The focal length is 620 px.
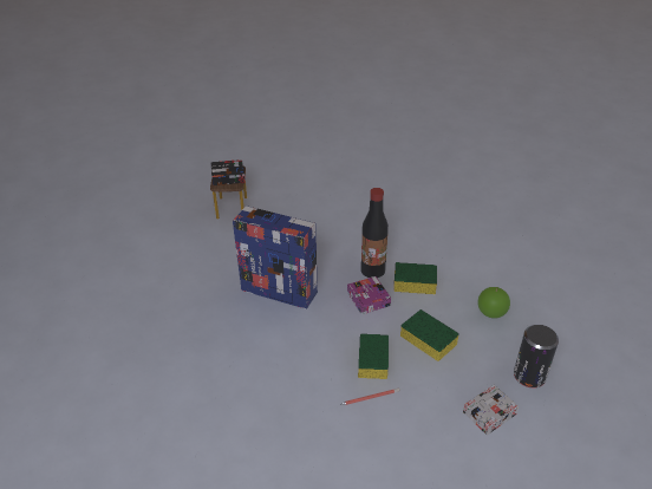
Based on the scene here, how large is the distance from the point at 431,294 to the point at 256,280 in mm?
407

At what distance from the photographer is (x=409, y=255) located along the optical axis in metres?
1.563

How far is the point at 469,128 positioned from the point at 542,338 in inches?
42.84

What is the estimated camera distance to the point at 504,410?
1.157 m

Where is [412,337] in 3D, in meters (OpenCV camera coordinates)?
(0.185, 0.197, 1.312)

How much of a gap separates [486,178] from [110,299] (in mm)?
1094

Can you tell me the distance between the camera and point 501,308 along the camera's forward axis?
1.345m

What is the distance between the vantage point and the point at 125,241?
1.619m

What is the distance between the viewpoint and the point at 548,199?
1757 mm

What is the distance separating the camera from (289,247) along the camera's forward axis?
1.320m

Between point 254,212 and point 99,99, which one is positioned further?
point 99,99

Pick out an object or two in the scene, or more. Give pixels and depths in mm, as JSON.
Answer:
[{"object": "bottle", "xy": [375, 236], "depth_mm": 1418}, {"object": "sponge", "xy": [415, 278], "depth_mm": 1436}, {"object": "box", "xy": [490, 409], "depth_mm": 1159}]

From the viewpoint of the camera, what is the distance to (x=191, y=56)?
2578 millimetres

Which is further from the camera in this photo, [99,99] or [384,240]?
[99,99]

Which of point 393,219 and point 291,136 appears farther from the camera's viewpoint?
point 291,136

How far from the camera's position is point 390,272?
1514 millimetres

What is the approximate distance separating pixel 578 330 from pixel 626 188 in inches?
25.91

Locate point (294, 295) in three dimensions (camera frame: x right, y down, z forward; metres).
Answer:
(-0.069, 0.116, 1.404)
